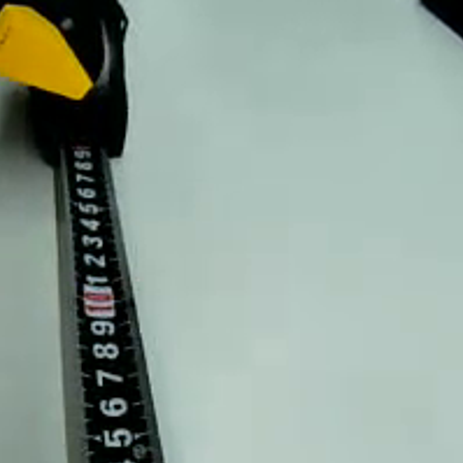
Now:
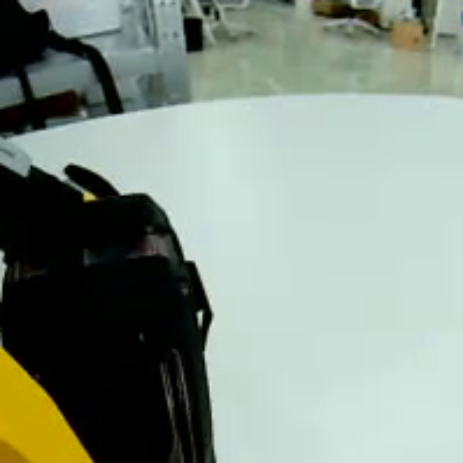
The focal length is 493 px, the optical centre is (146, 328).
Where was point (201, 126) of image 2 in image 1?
out of view
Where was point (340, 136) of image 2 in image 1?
out of view
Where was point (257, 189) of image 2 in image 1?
[178, 13]
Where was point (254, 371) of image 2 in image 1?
[160, 94]
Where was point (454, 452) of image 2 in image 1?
[294, 138]
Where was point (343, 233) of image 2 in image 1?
[237, 38]
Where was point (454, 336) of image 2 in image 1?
[307, 91]
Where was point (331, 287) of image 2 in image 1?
[221, 61]
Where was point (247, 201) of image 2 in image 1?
[170, 19]
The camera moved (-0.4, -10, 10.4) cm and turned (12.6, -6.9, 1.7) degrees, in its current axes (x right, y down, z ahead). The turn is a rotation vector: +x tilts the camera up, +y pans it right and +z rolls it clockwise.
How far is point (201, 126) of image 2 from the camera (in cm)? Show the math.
In image 1: out of view, so can't triangulate
Estimated depth ≈ 40.2 cm
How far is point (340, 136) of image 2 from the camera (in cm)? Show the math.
In image 1: out of view, so can't triangulate
Estimated depth ≈ 36.4 cm
